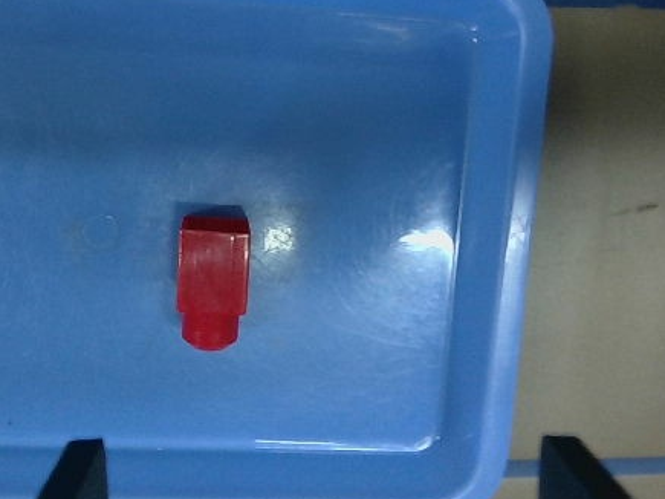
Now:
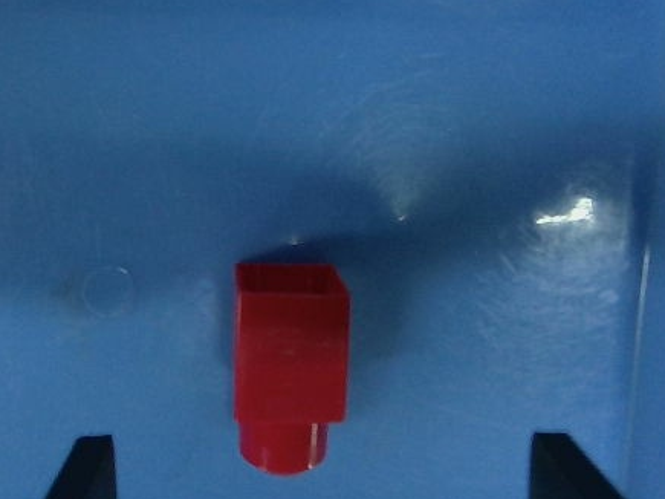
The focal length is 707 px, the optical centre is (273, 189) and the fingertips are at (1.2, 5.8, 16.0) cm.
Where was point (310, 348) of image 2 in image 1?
[226, 264]
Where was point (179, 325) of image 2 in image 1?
[146, 254]
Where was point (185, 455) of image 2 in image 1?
[147, 341]
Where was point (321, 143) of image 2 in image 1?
[245, 139]
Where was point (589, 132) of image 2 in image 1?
[423, 141]
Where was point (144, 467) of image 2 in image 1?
[121, 349]
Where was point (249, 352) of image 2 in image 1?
[188, 267]
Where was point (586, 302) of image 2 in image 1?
[420, 254]
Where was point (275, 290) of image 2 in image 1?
[207, 229]
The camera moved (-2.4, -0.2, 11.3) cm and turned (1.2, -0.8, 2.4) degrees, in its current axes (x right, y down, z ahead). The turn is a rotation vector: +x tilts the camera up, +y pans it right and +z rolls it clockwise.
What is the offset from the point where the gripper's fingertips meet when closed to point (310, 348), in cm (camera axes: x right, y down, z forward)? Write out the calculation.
Match in image 1: (226, 264)
Lens distortion: small
Corrected for the turn = (226, 264) rotated by (-1.2, 0.8, -2.4) degrees = (239, 281)
Shift in x = 239 - 310 = -71 px
Pixels from centre = 239 - 273 = -34 px
Depth = (focal length × move right - pixels from centre × move ahead) / shift = (707 × (-2.4) - (-34) × 11.3) / (-71) = (-1696.8 - (-384.2)) / (-71) = -1312.6 / (-71) = 18.5 cm
Right of the camera = (x - centre x) × depth / focal length = (310 - 273) × 18.5 / 707 = 1.0 cm
Down from the camera = (y - centre y) × depth / focal length = (348 - 189) × 18.5 / 707 = 4.2 cm
From the fingertips = (right, down, depth) - fingertips = (1.0, 4.2, 18.5) - (1.2, 5.8, 16.0) = (-0.2, -1.6, 2.5) cm
Between the fingers? no
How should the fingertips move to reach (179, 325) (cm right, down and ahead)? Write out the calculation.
Match in image 1: (146, 254)
Lens distortion: small
Corrected for the turn = (146, 254) rotated by (-1.2, 0.8, -2.4) degrees = (159, 274)
Shift in y = 274 - 325 = -51 px
Pixels from centre = 274 - 189 = 85 px
Depth = (focal length × move down - pixels from centre × move ahead) / shift = (707 × (-0.2) - 85 × 11.3) / (-51) = (-141.4 - 960.5) / (-51) = -1101.9 / (-51) = 21.6 cm
Right of the camera = (x - centre x) × depth / focal length = (179 - 273) × 21.6 / 707 = -2.9 cm
Down from the camera = (y - centre y) × depth / focal length = (325 - 189) × 21.6 / 707 = 4.2 cm
From the fingertips = (right, down, depth) - fingertips = (-2.9, 4.2, 21.6) - (1.2, 5.8, 16.0) = (-4.1, -1.6, 5.6) cm
Between the fingers? no
